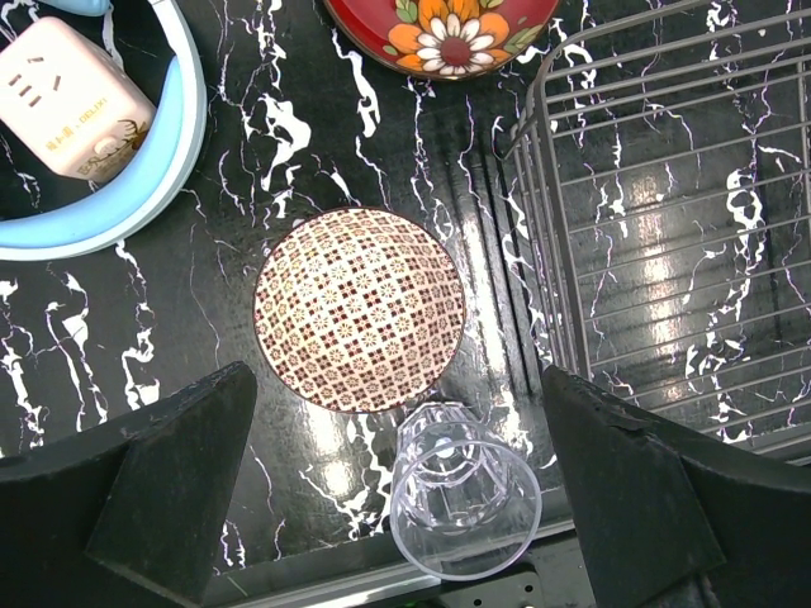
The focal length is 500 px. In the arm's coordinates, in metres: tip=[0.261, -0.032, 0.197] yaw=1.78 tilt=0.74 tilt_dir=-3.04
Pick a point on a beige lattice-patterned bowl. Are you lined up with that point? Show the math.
Beige lattice-patterned bowl: at (359, 310)
Going straight down, the gripper lands at: (384, 319)
Error right in the picture ≈ -0.013 m
Error up in the picture ≈ 0.004 m
Picture right, in the arm's axes = (cos(yaw), sin(yaw)) = (cos(1.78), sin(1.78)) = (-0.208, 0.978)
Picture up, in the arm's axes = (-sin(yaw), cos(yaw)) = (-0.978, -0.208)
Move = error right · picture right + error up · picture up = -0.013 · (-0.208, 0.978) + 0.004 · (-0.978, -0.208) = (-0.001, -0.014) m
Target = tip + move = (0.261, -0.032) + (-0.001, -0.014) = (0.260, -0.046) m
Distance to move = √((-0.001)² + (-0.014)²) = 0.014 m
Lined up (within 0.02 m)? 0.014 < 0.02, so yes
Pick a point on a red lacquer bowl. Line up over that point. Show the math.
Red lacquer bowl: at (442, 32)
Going straight down, the gripper lands at: (384, 319)
Error right in the picture ≈ 0.039 m
Error up in the picture ≈ 0.168 m
Picture right, in the arm's axes = (cos(yaw), sin(yaw)) = (cos(1.78), sin(1.78)) = (-0.208, 0.978)
Picture up, in the arm's axes = (-sin(yaw), cos(yaw)) = (-0.978, -0.208)
Move = error right · picture right + error up · picture up = 0.039 · (-0.208, 0.978) + 0.168 · (-0.978, -0.208) = (-0.172, 0.003) m
Target = tip + move = (0.261, -0.032) + (-0.172, 0.003) = (0.089, -0.029) m
Distance to move = √((-0.172)² + 0.003²) = 0.172 m
Lined up already (within 0.02 m)? 0.172 ≥ 0.02, so no
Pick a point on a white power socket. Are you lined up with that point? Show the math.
White power socket: at (76, 101)
Going straight down, the gripper lands at: (384, 319)
Error right in the picture ≈ -0.154 m
Error up in the picture ≈ 0.107 m
Picture right, in the arm's axes = (cos(yaw), sin(yaw)) = (cos(1.78), sin(1.78)) = (-0.208, 0.978)
Picture up, in the arm's axes = (-sin(yaw), cos(yaw)) = (-0.978, -0.208)
Move = error right · picture right + error up · picture up = -0.154 · (-0.208, 0.978) + 0.107 · (-0.978, -0.208) = (-0.073, -0.173) m
Target = tip + move = (0.261, -0.032) + (-0.073, -0.173) = (0.188, -0.205) m
Distance to move = √((-0.073)² + (-0.173)²) = 0.188 m
Lined up (within 0.02 m)? 0.188 ≥ 0.02, so no
